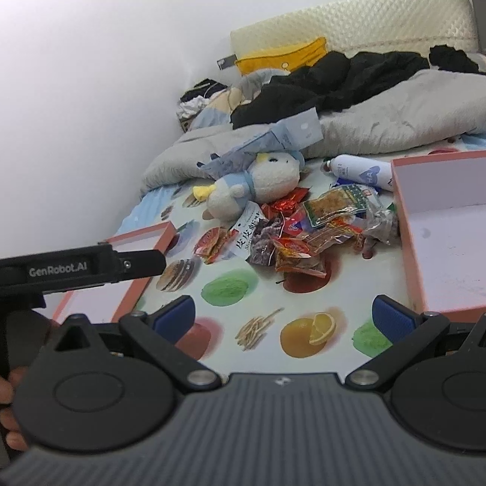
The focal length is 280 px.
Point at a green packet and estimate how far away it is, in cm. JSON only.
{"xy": [343, 199], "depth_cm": 53.8}
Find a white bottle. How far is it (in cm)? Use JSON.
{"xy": [357, 169], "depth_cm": 57.8}
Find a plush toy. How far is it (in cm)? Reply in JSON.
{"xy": [274, 174], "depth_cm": 59.4}
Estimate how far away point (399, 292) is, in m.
0.374
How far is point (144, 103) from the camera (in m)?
1.519
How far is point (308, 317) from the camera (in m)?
0.385
